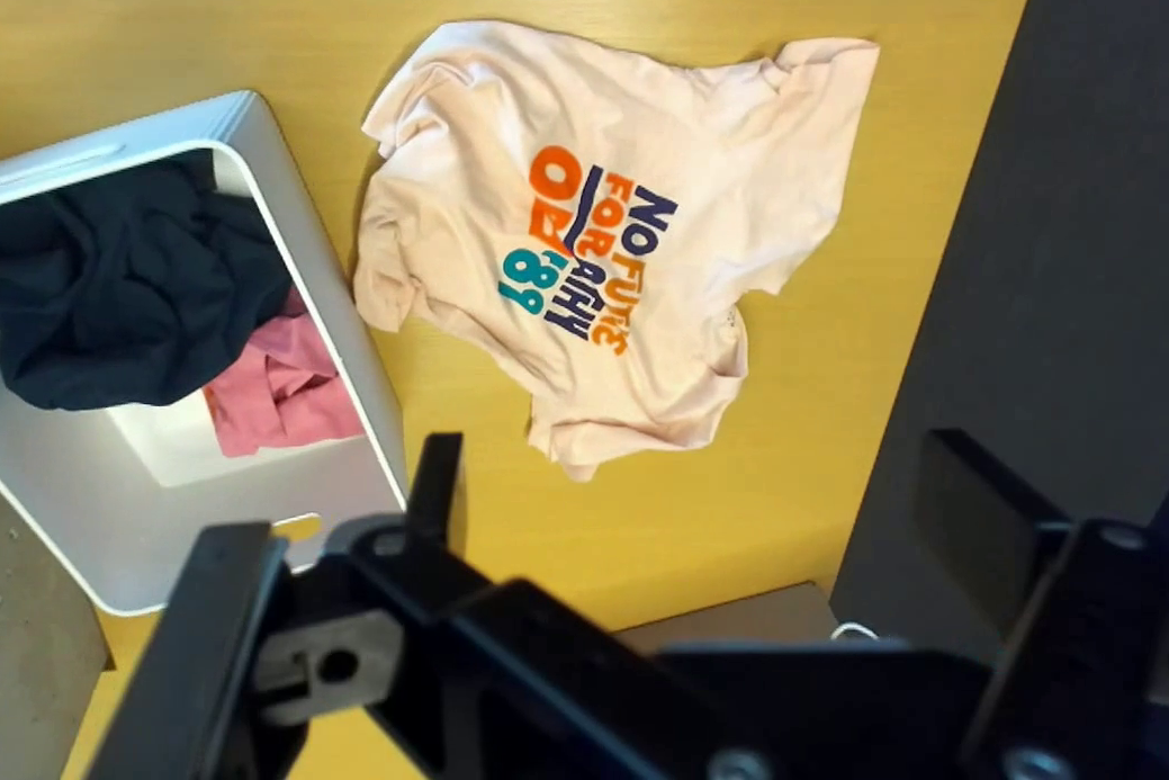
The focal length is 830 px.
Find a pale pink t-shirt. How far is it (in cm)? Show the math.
Position in the image: (604, 190)
Opposite edges: (359, 241), (799, 263)
Size in the image = √((799 - 359)² + (263 - 241)²) = 441 px
Physical size ≈ 41.1 cm
Distance from the camera = focal length × physical size / size in the image = 830 × 41.1 / 441 = 77.4 cm
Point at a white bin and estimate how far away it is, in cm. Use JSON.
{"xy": [114, 477], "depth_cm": 80.0}
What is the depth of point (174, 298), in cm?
68.2
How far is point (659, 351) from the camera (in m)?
0.832
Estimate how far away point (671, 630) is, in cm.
106.0
